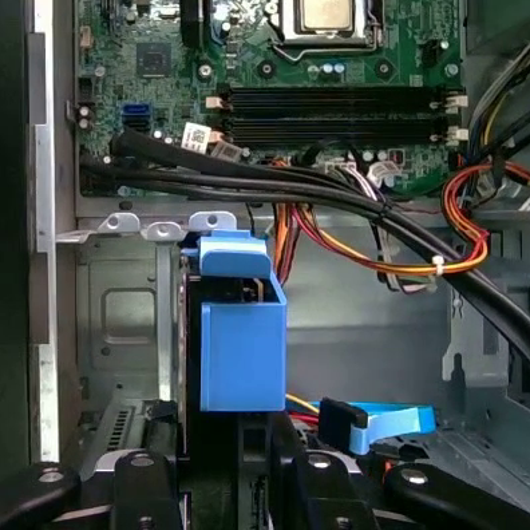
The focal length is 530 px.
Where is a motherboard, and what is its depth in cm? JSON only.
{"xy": [262, 24], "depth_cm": 33.3}
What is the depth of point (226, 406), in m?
0.119
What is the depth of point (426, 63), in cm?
33.2
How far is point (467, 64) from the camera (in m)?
0.346
